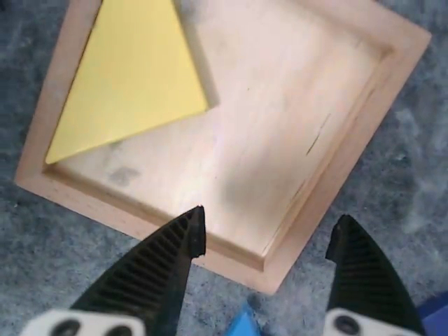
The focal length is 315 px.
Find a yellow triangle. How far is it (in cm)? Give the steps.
Pixel: (130, 78)
Opposite edges: (92, 30), (128, 136)
Size in the image = sqrt((128 - 92)**2 + (136 - 30)**2) = 112 px
Actual size ~ 4.1 cm
Depth = focal length * actual size / size in the image = 315 * 4.1 / 112 = 11.5 cm
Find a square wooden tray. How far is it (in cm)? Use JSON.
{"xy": [350, 161], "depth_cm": 12.7}
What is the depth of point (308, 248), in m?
0.15
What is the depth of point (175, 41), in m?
0.12
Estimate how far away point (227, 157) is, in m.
0.13
